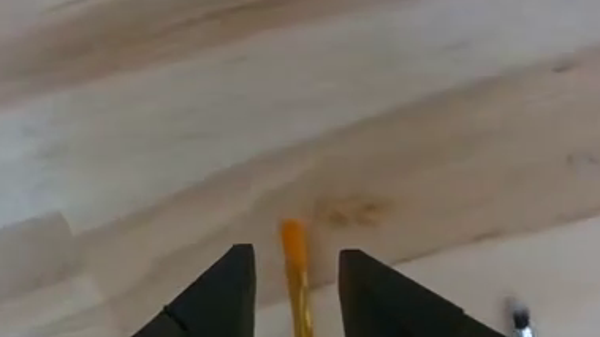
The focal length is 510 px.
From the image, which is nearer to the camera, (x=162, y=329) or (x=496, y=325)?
(x=162, y=329)

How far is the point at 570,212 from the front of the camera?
0.435ft

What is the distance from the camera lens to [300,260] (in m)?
0.13

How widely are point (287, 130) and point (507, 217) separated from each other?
59 millimetres

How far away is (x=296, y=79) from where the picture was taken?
0.374 feet

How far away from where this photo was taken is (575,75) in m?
0.12

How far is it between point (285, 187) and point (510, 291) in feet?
0.22

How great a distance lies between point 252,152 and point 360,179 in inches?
1.04

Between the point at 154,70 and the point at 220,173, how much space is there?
2.8 centimetres

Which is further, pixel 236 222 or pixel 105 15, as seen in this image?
pixel 236 222

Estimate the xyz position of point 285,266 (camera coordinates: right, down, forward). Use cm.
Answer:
(-0.4, 2.5, 13.0)

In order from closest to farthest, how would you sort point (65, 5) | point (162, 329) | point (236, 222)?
point (162, 329) < point (65, 5) < point (236, 222)

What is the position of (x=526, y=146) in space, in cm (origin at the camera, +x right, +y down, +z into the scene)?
(5.2, -0.5, 12.5)

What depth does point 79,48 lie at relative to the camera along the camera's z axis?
0.349ft

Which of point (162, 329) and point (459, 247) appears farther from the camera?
point (459, 247)

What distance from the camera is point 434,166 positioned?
0.409 ft

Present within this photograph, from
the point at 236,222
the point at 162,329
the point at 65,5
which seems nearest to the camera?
the point at 162,329

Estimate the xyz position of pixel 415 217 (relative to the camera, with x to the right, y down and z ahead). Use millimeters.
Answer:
(28, 12, 129)

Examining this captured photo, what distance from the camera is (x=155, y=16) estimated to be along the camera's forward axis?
106mm

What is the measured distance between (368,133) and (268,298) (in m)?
0.05

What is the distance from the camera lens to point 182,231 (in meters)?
0.12

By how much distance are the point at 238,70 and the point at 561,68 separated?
0.07 meters

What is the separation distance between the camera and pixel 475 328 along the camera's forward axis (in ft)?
0.24
